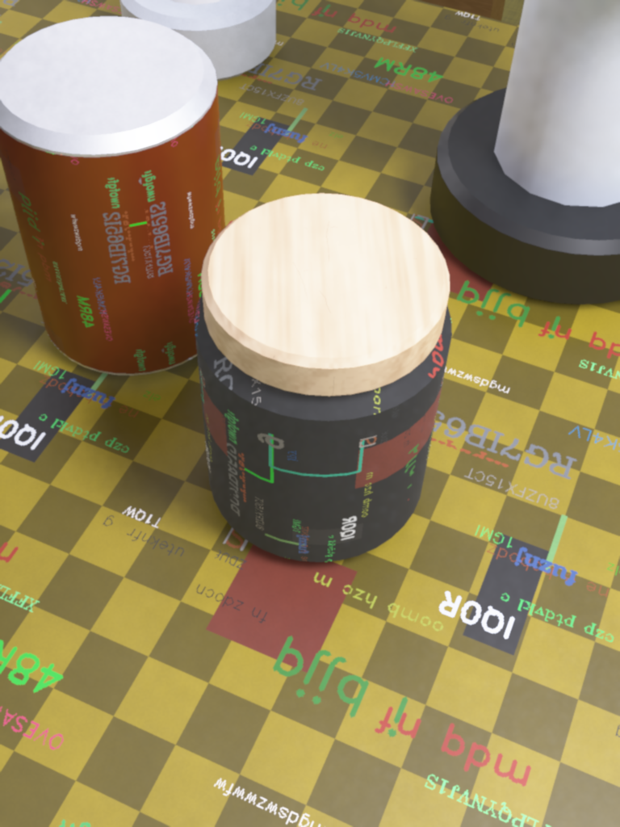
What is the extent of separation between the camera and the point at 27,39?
1.097 feet

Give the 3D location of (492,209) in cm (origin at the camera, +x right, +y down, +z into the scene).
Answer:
(7.2, -8.1, 40.1)

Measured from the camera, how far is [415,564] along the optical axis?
0.340 meters

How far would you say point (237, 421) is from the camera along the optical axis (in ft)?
0.947

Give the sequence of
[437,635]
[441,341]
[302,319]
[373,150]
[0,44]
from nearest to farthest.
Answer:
[302,319], [441,341], [437,635], [373,150], [0,44]

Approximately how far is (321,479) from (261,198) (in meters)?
0.199

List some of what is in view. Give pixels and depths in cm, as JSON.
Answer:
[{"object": "can", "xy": [114, 186], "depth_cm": 31.4}]

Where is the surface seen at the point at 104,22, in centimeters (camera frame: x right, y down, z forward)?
(-6.9, -13.2, 34.2)

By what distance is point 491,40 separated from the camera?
1.773 ft

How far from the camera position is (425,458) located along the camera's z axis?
12.76 inches

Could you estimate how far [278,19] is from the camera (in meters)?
0.548

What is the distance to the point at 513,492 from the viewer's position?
14.16 inches

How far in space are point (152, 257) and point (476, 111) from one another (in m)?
0.180

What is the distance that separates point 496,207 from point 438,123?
10.9 cm

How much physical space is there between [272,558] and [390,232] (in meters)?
0.118

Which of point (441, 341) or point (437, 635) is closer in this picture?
point (441, 341)

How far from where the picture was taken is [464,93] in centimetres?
51.0

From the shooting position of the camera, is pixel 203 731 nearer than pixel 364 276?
No
